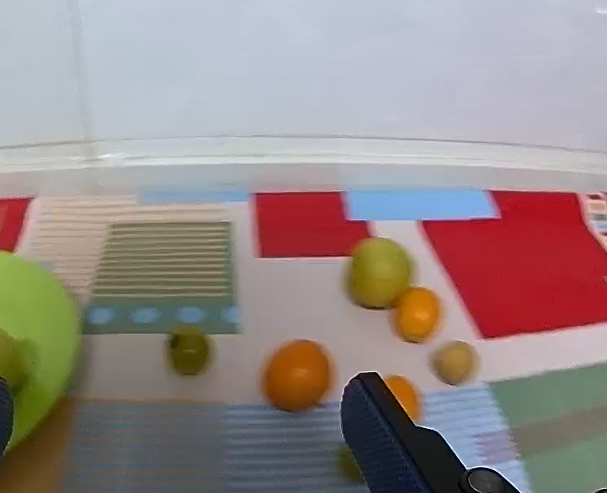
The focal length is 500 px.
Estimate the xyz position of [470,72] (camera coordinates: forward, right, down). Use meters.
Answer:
(0.457, 0.172, -0.166)

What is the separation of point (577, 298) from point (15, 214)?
515mm

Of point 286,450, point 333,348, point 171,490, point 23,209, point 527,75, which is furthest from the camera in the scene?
point 527,75

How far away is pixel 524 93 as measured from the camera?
478 millimetres

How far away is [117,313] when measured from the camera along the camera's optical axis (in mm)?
331

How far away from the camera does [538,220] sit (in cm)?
47.9

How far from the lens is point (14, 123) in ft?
1.326

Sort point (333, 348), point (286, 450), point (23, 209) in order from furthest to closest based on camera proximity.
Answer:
point (23, 209)
point (333, 348)
point (286, 450)

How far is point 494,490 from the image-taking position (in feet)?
0.249

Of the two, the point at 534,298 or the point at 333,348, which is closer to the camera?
the point at 333,348

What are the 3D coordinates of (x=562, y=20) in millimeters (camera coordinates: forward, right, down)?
(438, 287, -225)

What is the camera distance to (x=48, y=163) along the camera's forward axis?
0.427 meters

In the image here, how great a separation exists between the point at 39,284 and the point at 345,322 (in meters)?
0.219

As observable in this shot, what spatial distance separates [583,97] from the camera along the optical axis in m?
0.492

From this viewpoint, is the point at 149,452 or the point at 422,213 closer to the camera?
the point at 149,452

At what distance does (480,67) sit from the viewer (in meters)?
0.455

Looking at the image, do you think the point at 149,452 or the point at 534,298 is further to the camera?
the point at 534,298

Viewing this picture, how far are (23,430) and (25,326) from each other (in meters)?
0.093

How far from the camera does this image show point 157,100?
1.383ft

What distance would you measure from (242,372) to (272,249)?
0.440ft

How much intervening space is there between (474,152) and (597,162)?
19.0 cm

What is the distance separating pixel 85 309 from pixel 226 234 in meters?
0.138

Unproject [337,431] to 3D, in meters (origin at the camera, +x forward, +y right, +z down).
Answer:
(0.271, 0.023, 0.104)
